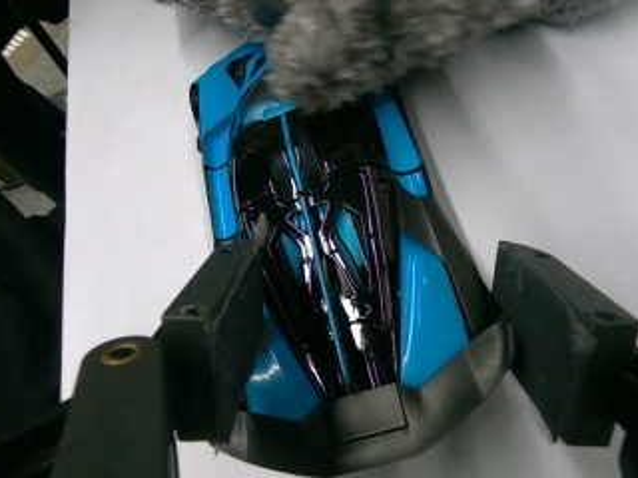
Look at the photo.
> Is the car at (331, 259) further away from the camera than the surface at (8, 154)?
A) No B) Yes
A
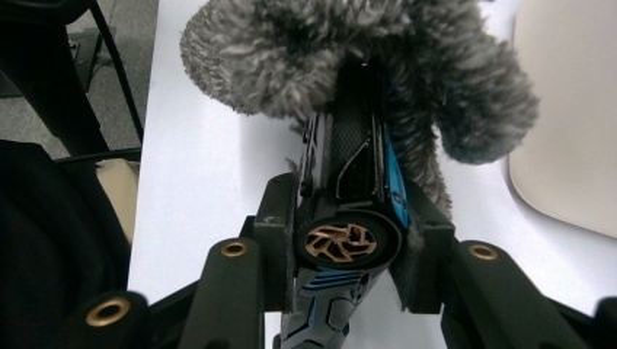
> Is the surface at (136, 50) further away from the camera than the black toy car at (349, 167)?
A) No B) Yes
B
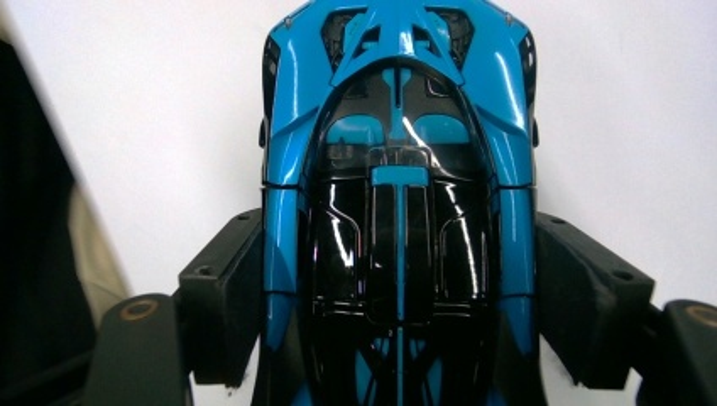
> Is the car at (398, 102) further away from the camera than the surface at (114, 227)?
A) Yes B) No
B
